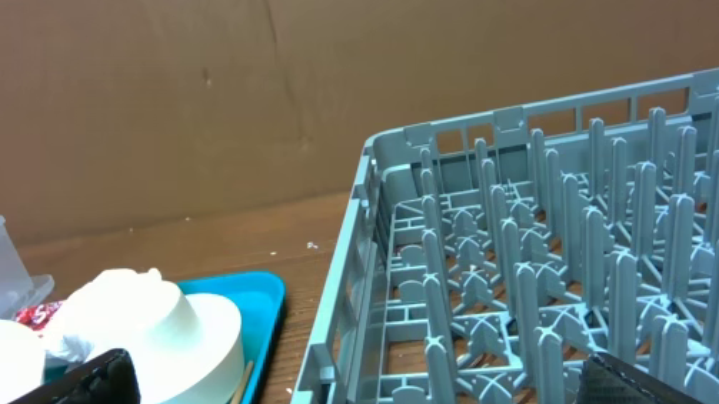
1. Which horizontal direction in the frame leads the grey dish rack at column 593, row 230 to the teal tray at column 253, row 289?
Left.
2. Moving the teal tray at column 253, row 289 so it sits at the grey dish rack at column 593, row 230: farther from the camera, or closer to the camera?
Closer.
